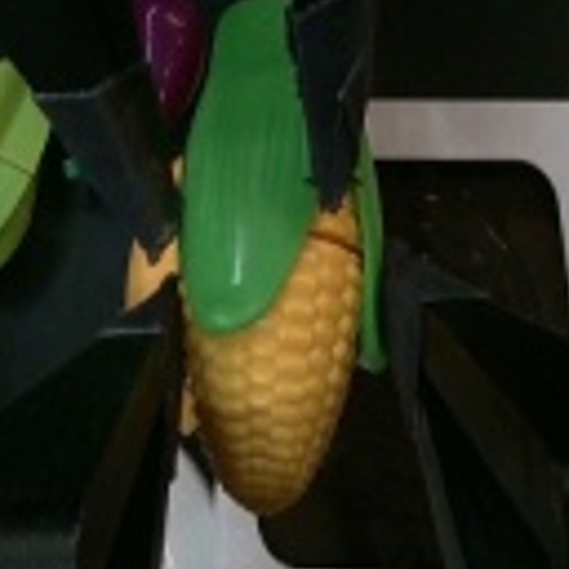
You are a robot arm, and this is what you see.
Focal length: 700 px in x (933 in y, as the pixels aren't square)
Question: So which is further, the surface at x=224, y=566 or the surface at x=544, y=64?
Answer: the surface at x=544, y=64

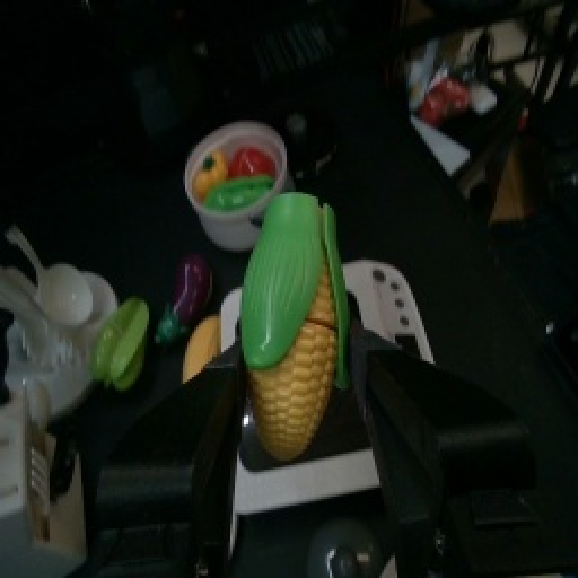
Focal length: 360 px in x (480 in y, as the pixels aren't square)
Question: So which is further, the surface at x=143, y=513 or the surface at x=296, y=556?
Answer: the surface at x=296, y=556

